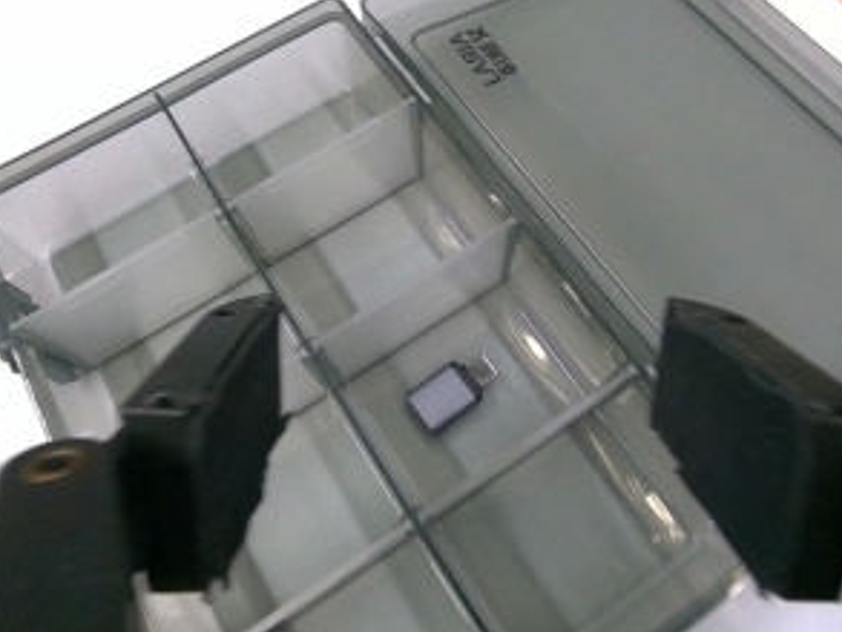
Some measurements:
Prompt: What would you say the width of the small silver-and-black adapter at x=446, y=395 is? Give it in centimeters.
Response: I'd estimate 1.3 centimeters.

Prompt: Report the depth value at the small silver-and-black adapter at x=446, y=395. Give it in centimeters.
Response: Looks like 18.2 centimeters.

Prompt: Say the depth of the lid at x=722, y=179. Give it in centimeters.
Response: Roughly 20.7 centimeters from the viewpoint.

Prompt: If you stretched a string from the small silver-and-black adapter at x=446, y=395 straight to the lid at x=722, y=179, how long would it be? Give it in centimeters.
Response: ~11.8 centimeters

